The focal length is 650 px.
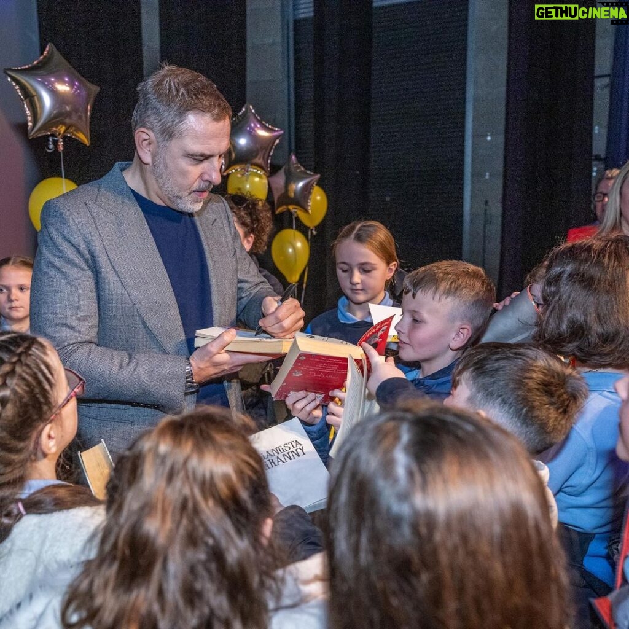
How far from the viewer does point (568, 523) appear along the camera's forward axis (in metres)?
1.55

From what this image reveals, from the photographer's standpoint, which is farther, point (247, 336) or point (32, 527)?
point (247, 336)

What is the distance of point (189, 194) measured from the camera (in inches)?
72.3

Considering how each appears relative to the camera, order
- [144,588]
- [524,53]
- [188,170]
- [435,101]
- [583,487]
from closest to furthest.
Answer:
[144,588] < [583,487] < [188,170] < [524,53] < [435,101]

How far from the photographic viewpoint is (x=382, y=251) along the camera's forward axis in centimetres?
290

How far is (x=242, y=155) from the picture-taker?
14.9ft

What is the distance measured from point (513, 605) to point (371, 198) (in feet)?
18.1

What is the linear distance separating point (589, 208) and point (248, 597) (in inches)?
192

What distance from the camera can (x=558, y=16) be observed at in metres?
4.74

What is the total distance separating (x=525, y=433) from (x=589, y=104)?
4.34 m

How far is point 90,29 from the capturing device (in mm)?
3777

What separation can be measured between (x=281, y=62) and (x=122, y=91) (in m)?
2.41

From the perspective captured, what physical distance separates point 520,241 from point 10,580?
4.49 m

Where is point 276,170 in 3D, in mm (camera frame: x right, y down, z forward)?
(-339, -1273, 5789)

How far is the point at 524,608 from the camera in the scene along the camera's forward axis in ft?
2.52

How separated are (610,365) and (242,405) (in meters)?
1.13

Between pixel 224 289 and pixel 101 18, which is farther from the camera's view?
pixel 101 18

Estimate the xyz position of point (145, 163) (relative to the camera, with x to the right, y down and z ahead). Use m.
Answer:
(-0.47, -0.42, 1.84)

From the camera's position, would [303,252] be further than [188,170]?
Yes

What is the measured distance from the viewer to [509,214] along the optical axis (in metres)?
4.87

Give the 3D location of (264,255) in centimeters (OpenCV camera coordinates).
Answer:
(-45, -53, 584)

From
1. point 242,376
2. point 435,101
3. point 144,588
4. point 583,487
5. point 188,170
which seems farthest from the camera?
point 435,101

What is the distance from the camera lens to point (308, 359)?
149cm
